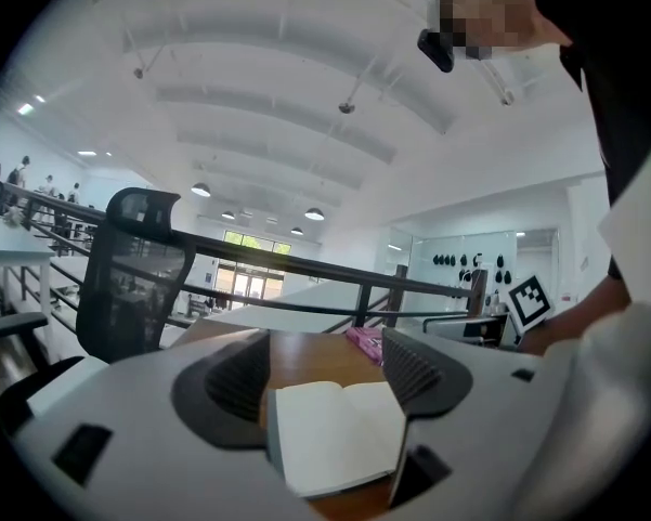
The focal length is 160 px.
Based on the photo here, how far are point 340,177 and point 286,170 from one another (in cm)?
159.8

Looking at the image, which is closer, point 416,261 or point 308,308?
point 308,308

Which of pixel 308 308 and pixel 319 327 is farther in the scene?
pixel 319 327

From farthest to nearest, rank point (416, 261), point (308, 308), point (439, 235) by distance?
point (416, 261), point (439, 235), point (308, 308)

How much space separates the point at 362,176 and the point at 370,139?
138.3 cm

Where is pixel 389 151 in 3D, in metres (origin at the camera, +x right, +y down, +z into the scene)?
(1.428, -2.426, 3.050)

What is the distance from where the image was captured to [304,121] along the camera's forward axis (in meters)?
2.569

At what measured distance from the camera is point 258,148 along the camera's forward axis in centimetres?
357.3

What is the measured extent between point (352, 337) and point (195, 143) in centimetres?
545.3

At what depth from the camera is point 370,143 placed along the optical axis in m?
2.960

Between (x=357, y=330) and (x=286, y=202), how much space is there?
19.705ft

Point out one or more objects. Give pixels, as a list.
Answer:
- notebook (338, 431)

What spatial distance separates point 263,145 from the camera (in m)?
3.502

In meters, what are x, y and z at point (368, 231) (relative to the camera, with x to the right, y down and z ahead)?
(1.141, -0.767, 4.161)

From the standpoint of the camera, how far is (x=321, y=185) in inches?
190.44

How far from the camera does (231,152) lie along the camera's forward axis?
11.602 feet

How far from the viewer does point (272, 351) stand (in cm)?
42.8

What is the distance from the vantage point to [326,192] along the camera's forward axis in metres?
5.167
